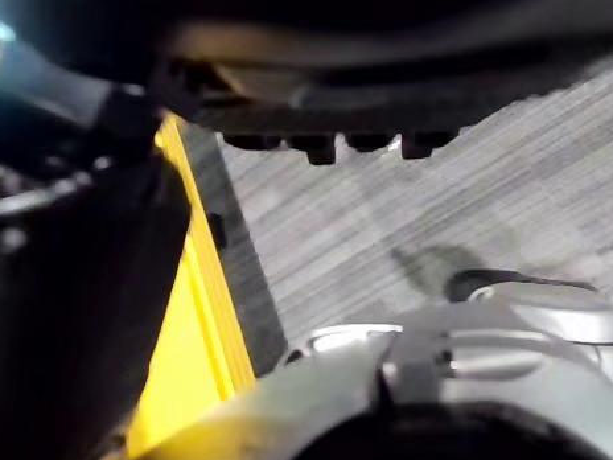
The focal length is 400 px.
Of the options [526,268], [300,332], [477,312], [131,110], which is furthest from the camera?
[300,332]

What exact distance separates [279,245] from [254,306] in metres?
0.122

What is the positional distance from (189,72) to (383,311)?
2.044 ft

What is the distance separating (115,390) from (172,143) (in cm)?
63.2

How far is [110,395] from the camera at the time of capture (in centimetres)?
6.1

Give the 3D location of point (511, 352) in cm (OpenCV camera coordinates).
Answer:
(4.8, 2.8, 9.6)

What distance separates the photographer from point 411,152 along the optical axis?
0.106 m

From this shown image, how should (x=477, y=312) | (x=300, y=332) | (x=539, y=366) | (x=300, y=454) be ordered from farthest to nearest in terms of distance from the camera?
(x=300, y=332)
(x=477, y=312)
(x=539, y=366)
(x=300, y=454)

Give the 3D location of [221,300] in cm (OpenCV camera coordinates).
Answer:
(-12.0, 10.1, 57.1)

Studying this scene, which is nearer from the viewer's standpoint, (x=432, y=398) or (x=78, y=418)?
(x=78, y=418)

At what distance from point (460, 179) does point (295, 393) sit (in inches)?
23.01

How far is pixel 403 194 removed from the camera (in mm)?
644

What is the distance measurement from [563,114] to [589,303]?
0.499 metres

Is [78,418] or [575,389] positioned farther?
[575,389]

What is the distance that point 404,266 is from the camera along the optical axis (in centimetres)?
63.1

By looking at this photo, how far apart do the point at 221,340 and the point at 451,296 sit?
13.18 inches

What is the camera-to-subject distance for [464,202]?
1.983ft

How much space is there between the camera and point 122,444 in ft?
0.240

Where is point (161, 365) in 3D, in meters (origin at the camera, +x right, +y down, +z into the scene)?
(-0.198, 0.187, 0.554)

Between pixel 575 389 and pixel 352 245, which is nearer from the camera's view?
pixel 575 389

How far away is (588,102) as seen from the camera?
0.550m

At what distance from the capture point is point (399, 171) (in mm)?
650

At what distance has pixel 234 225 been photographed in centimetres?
78.1
